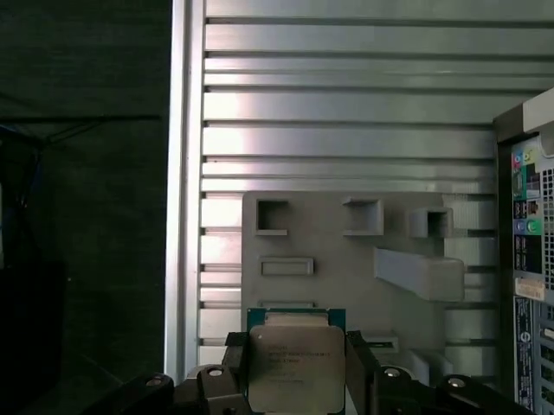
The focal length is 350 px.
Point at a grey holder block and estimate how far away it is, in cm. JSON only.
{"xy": [434, 278], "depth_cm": 22.9}
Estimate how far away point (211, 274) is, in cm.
37.5
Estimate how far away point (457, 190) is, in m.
0.379
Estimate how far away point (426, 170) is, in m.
0.380
